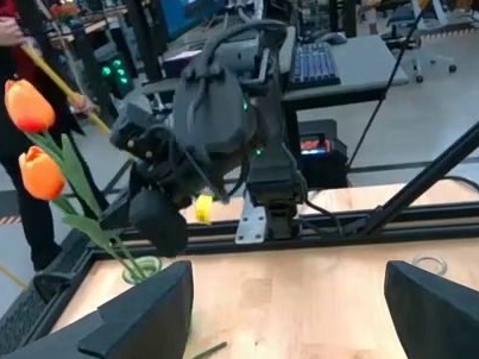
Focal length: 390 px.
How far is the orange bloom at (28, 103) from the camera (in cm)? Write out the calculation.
Real size ≈ 3.4 cm
Edges: (11, 121), (39, 93)
Apparent size = √((39 − 11)² + (121 − 93)²) = 40 px
Depth = focal length × real size / apparent size = 390 × 3.4 / 40 = 33.1 cm
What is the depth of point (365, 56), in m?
1.298
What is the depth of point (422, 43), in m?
4.364
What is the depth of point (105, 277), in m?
0.685
